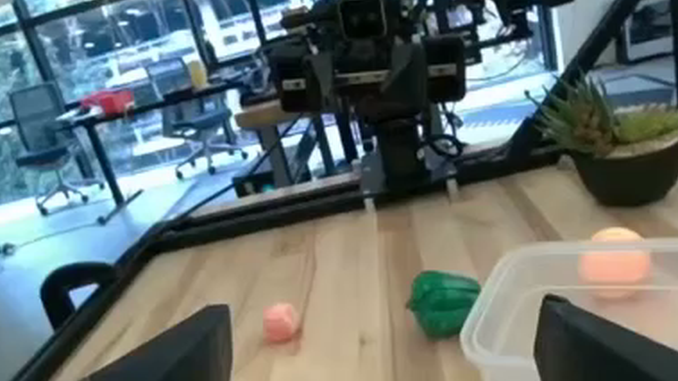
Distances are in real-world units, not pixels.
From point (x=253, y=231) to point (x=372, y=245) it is 21.5 cm.
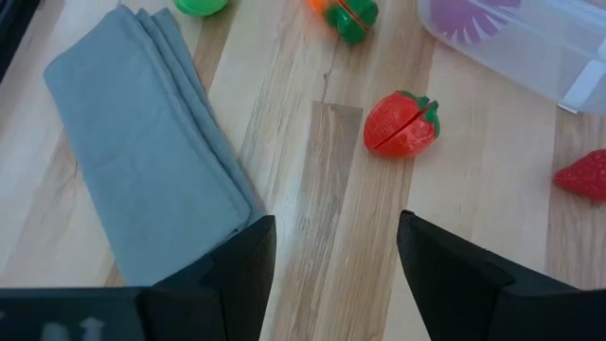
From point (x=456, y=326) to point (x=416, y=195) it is 15.1 cm.
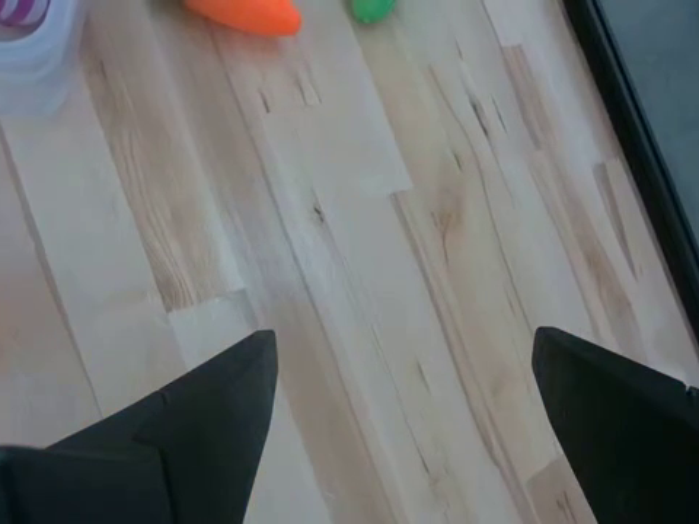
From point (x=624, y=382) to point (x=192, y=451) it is 6.7 cm.
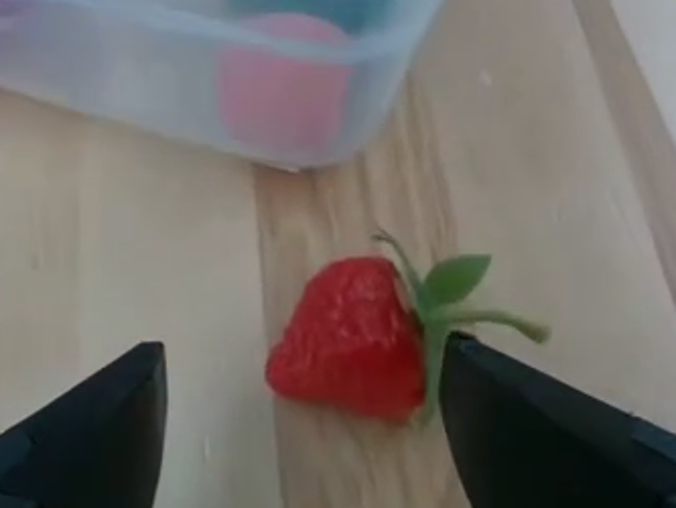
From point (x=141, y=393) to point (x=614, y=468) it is 5.5 cm.
